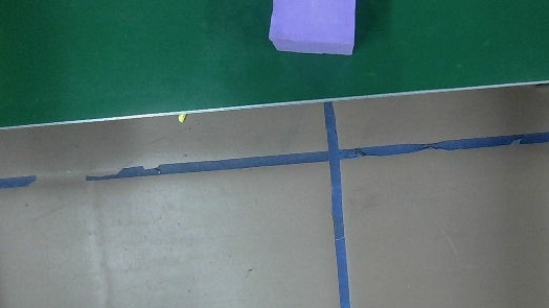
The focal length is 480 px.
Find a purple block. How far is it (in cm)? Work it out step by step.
Position in the image: (313, 19)
Edge pixels: (273, 1), (355, 5)
Apparent size = sqrt((355 - 273)^2 + (5 - 1)^2) = 82 px
True size ≈ 6.0 cm
Distance from the camera = focal length * true size / apparent size = 480 * 6.0 / 82 = 35.1 cm
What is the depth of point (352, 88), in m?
0.40
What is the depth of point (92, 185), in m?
0.49
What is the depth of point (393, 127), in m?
0.48
